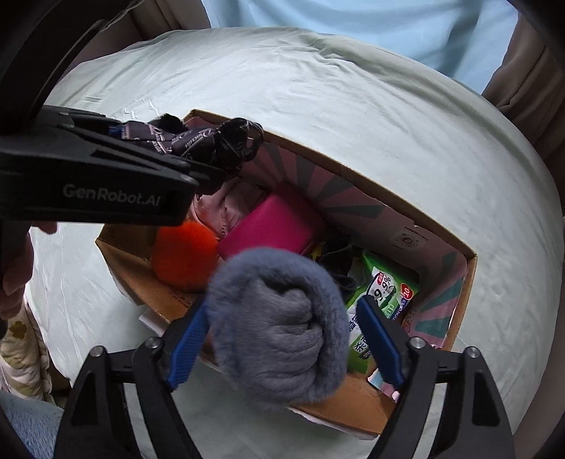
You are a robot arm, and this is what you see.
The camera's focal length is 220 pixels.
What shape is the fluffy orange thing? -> Roughly round, like a ball
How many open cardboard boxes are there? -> Just one
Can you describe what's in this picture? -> Black grippers are held over an open cardboard box of assorted items, with a fluffy grey item held between the jaws of the nearer one.
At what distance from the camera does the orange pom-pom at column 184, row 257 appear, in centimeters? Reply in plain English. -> Along the camera's viewing axis, the orange pom-pom at column 184, row 257 is 18.2 cm out.
